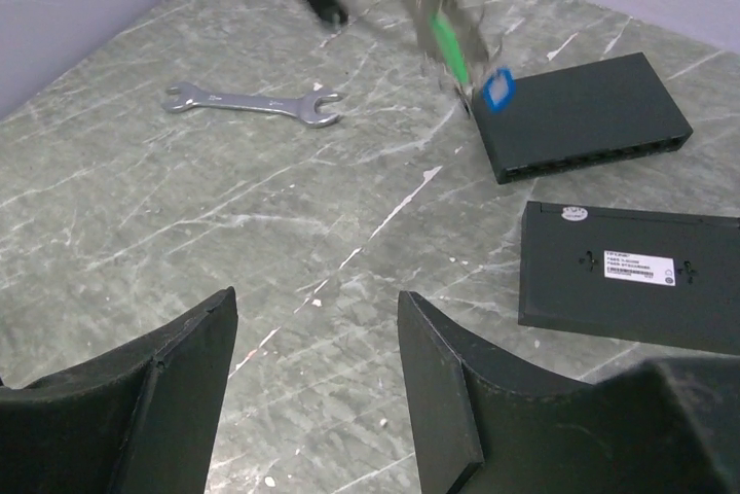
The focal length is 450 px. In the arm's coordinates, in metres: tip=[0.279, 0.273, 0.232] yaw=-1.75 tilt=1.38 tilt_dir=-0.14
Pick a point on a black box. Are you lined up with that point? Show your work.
Black box: pixel (679, 298)
Going straight down, the gripper lands at: (384, 409)
Gap right in the image ≈ 0.214 m
Gap up in the image ≈ 0.064 m
Image right, in the arm's axes = (cos(yaw), sin(yaw)) = (cos(-1.75), sin(-1.75)) = (-0.178, -0.984)
Image up, in the arm's axes = (-sin(yaw), cos(yaw)) = (0.984, -0.178)
Move = gap right * image right + gap up * image up = 0.214 * (-0.178, -0.984) + 0.064 * (0.984, -0.178) = (0.025, -0.222) m
Goal = tip + move = (0.279, 0.273) + (0.025, -0.222) = (0.304, 0.051) m
Distance to move = sqrt(0.025^2 + (-0.222)^2) = 0.223 m
Lined up (within 0.02 m)? 0.223 >= 0.02, so no
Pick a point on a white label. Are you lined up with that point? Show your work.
White label: pixel (627, 267)
Going straight down, the gripper lands at: (384, 409)
Gap right in the image ≈ 0.188 m
Gap up in the image ≈ 0.091 m
Image right, in the arm's axes = (cos(yaw), sin(yaw)) = (cos(-1.75), sin(-1.75)) = (-0.178, -0.984)
Image up, in the arm's axes = (-sin(yaw), cos(yaw)) = (0.984, -0.178)
Move = gap right * image right + gap up * image up = 0.188 * (-0.178, -0.984) + 0.091 * (0.984, -0.178) = (0.056, -0.201) m
Goal = tip + move = (0.279, 0.273) + (0.056, -0.201) = (0.335, 0.072) m
Distance to move = sqrt(0.056^2 + (-0.201)^2) = 0.209 m
Lined up (within 0.02 m)? 0.209 >= 0.02, so no
